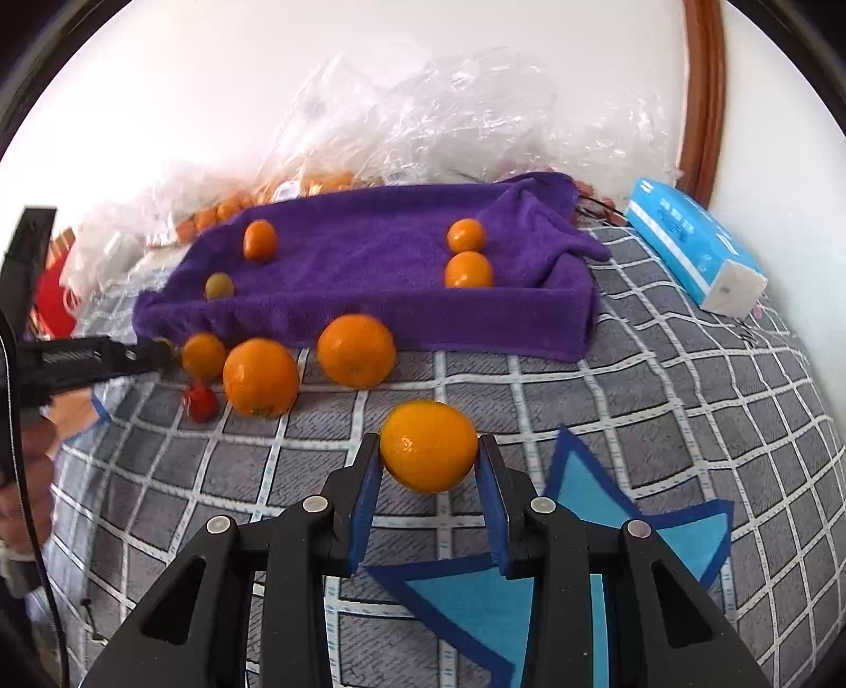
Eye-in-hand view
If the blue tissue pack started tipping sideways toward the small red fruit located at (x=201, y=403), which side of the blue tissue pack, left or right as the camera sees it, would need a brace? Left
To put a marker next to the blue tissue pack on the side farthest from the small red fruit located at (x=201, y=403), should it go on the left or right of the blue tissue pack in the photo? Right
Of the small red fruit located at (x=201, y=403) and the orange located at (x=429, y=446), is the small red fruit located at (x=201, y=403) the one that isn't nearer the camera? Yes
A gripper starting at the camera moves straight at a fixed speed. Which of the blue tissue pack or the orange located at (x=429, y=446) takes less time to reach? The orange
